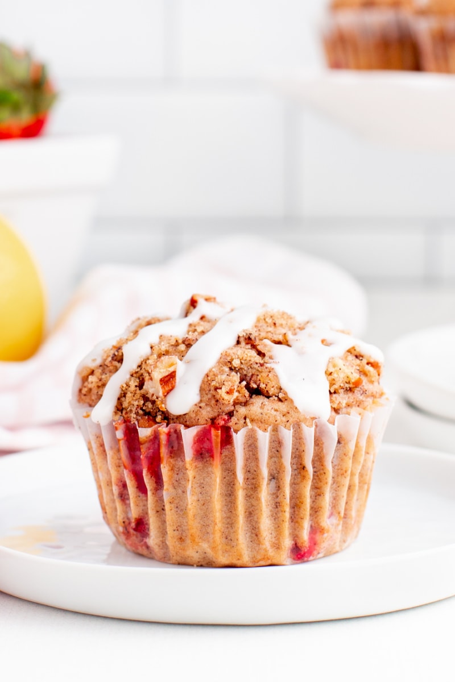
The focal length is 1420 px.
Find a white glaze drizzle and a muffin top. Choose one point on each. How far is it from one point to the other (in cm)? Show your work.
White glaze drizzle: pixel (224, 335), depth ≈ 32.9 cm
Muffin top: pixel (230, 371), depth ≈ 32.4 cm
Difference across the image ≈ 0.8 cm
Depth difference = 32.9 - 32.4 = 0.5 cm
Distance = √(difference across the image² + depth difference²) = √(0.8² + 0.5²) = 0.9 cm
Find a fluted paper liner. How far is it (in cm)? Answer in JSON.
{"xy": [234, 487], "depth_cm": 32.6}
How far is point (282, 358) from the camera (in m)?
0.327
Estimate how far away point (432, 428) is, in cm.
40.1
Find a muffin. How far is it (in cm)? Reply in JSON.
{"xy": [232, 433], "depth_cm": 31.9}
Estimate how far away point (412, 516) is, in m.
0.345
